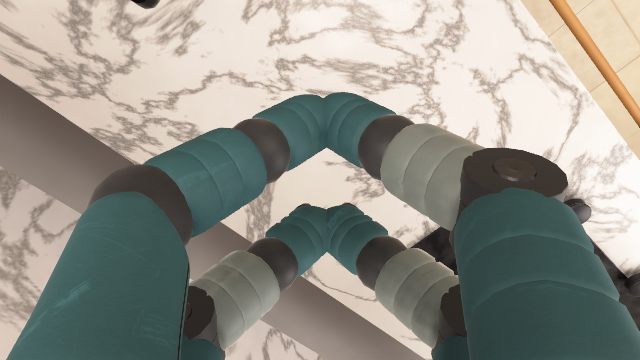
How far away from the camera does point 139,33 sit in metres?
0.66

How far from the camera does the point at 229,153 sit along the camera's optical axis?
0.289 feet

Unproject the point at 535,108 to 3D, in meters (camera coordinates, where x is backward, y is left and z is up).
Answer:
(-0.720, -0.361, 0.120)

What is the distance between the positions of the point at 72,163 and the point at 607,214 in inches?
48.35

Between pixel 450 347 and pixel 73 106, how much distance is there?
785 mm

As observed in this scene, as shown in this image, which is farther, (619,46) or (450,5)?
(619,46)

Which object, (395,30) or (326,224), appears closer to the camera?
(326,224)

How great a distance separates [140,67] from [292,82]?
0.24 meters

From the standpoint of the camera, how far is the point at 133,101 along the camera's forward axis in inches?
28.18

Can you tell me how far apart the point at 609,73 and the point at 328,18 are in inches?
22.51

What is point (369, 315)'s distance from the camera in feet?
3.30

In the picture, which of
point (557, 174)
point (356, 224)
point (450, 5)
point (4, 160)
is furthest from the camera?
point (4, 160)

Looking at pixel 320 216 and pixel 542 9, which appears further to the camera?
pixel 542 9

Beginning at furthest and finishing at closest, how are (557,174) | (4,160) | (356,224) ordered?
(4,160) → (356,224) → (557,174)

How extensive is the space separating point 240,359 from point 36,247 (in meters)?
0.44

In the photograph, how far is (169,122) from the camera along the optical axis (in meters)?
0.74

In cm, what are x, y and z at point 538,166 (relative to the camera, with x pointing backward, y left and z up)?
(-7.8, -3.9, 0.2)

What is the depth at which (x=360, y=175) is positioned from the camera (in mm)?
794

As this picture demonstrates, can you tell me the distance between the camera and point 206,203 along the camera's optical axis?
82mm

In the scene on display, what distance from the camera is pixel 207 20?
2.115 ft

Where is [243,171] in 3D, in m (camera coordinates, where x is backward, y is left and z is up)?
(-0.089, 0.016, 0.002)

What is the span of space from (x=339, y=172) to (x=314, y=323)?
0.77 metres

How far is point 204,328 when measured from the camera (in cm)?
9.4
